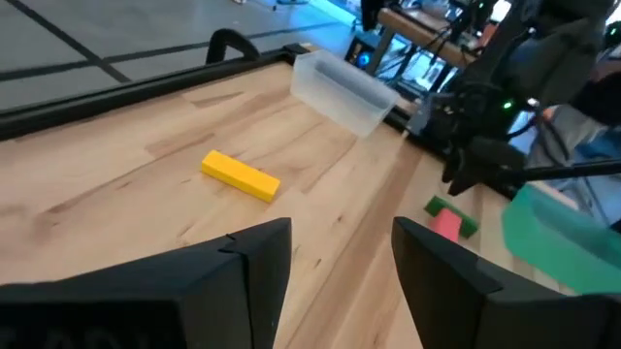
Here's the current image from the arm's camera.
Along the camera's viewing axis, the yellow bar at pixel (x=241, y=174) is 36.3 cm out.
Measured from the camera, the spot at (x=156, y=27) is 247.8 cm away.
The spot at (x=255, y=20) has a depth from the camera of 334.6 cm.
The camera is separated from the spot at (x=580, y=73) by 30.5 cm.
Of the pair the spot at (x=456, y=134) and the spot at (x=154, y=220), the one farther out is the spot at (x=456, y=134).
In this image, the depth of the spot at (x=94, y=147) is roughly 33.0 cm.
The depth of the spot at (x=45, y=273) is 23.1 cm.
